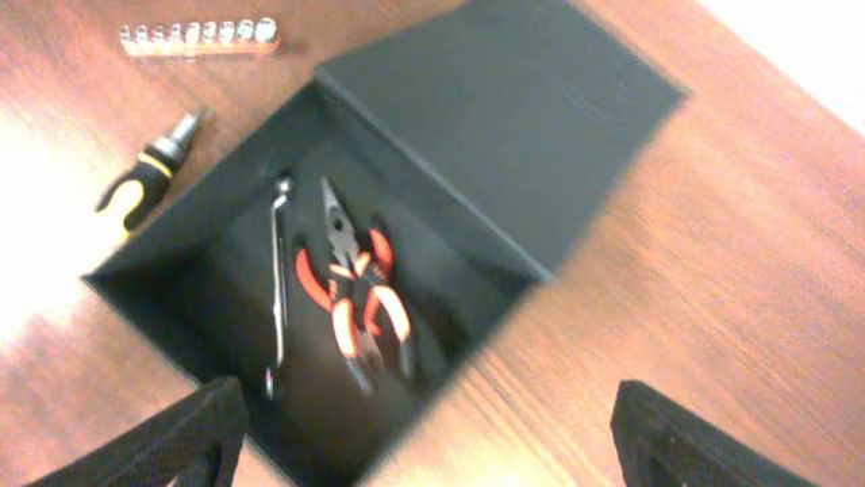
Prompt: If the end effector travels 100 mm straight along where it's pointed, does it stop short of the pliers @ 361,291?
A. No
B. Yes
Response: B.

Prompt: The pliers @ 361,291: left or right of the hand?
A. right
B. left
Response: B.

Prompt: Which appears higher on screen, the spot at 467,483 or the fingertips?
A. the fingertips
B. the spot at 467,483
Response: A.

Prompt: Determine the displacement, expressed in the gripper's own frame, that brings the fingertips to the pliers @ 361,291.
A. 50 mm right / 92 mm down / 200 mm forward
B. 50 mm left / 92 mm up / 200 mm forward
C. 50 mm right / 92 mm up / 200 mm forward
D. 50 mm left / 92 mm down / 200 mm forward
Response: D.

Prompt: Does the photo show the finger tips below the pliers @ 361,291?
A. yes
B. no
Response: A.

